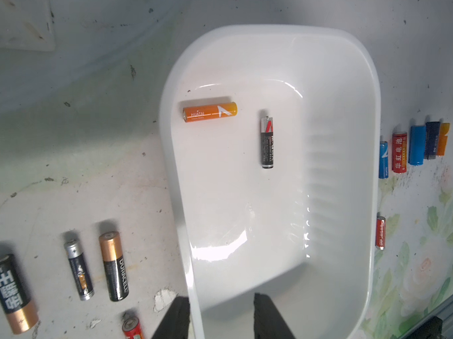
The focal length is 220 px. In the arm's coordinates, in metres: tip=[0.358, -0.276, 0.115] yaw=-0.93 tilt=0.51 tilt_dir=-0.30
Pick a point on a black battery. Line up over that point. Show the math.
Black battery: pixel (267, 121)
Going straight down, the gripper lands at: (171, 215)
Offset right in the picture ≈ 0.083 m
Offset up in the picture ≈ 0.071 m
Picture right, in the arm's axes = (cos(yaw), sin(yaw)) = (cos(-0.93), sin(-0.93)) = (0.598, -0.802)
Picture up, in the arm's axes = (-sin(yaw), cos(yaw)) = (0.802, 0.598)
Move = offset right * picture right + offset up * picture up = 0.083 * (0.598, -0.802) + 0.071 * (0.802, 0.598) = (0.107, -0.024) m
New position = tip + move = (0.358, -0.276) + (0.107, -0.024) = (0.465, -0.300) m
Length of the move = sqrt(0.107^2 + (-0.024)^2) = 0.110 m
Lined up before moving (within 0.02 m)? 0.110 >= 0.02, so no
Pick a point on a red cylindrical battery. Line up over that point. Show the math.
Red cylindrical battery: pixel (399, 138)
Going straight down, the gripper lands at: (171, 215)
Offset right in the picture ≈ 0.279 m
Offset up in the picture ≈ 0.055 m
Picture right, in the arm's axes = (cos(yaw), sin(yaw)) = (cos(-0.93), sin(-0.93)) = (0.598, -0.802)
Picture up, in the arm's axes = (-sin(yaw), cos(yaw)) = (0.802, 0.598)
Move = offset right * picture right + offset up * picture up = 0.279 * (0.598, -0.802) + 0.055 * (0.802, 0.598) = (0.211, -0.191) m
New position = tip + move = (0.358, -0.276) + (0.211, -0.191) = (0.569, -0.467) m
Length of the move = sqrt(0.211^2 + (-0.191)^2) = 0.285 m
Lined up before moving (within 0.02 m)? 0.285 >= 0.02, so no
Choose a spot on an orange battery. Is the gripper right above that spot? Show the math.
Orange battery: pixel (209, 111)
Going straight down, the gripper lands at: (171, 215)
Offset right in the picture ≈ 0.029 m
Offset up in the picture ≈ 0.078 m
Picture right, in the arm's axes = (cos(yaw), sin(yaw)) = (cos(-0.93), sin(-0.93)) = (0.598, -0.802)
Picture up, in the arm's axes = (-sin(yaw), cos(yaw)) = (0.802, 0.598)
Move = offset right * picture right + offset up * picture up = 0.029 * (0.598, -0.802) + 0.078 * (0.802, 0.598) = (0.080, 0.023) m
New position = tip + move = (0.358, -0.276) + (0.080, 0.023) = (0.438, -0.253) m
Length of the move = sqrt(0.080^2 + 0.023^2) = 0.083 m
Lined up (within 0.02 m)? 0.083 >= 0.02, so no
